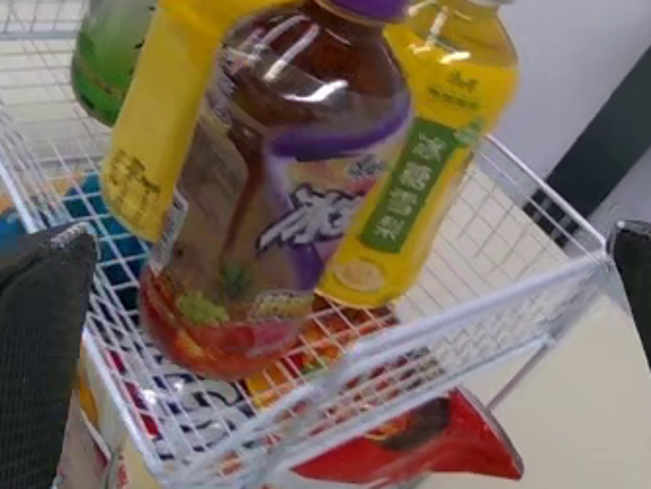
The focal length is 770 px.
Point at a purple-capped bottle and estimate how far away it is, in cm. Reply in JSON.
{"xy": [305, 117], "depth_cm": 22.0}
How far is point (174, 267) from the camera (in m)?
0.26
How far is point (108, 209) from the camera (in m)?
0.32
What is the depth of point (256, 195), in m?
0.23
